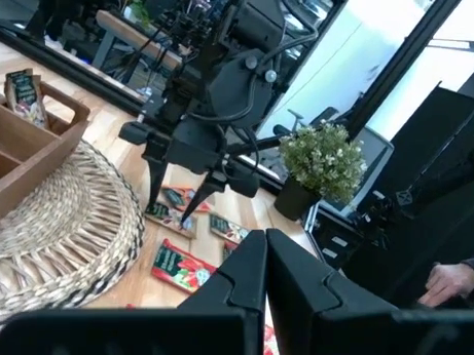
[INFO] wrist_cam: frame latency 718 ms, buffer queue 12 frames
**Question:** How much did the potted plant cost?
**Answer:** The photo can't show what the plant cost.

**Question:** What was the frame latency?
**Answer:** 718 ms

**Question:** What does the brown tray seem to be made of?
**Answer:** It seems to be made of wood.

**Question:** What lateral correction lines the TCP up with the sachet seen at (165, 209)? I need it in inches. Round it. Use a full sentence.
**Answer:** The side-to-side move that centers the gripper on the sachet seen at (165, 209) is 4 in to the left.

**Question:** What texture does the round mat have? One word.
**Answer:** Woven

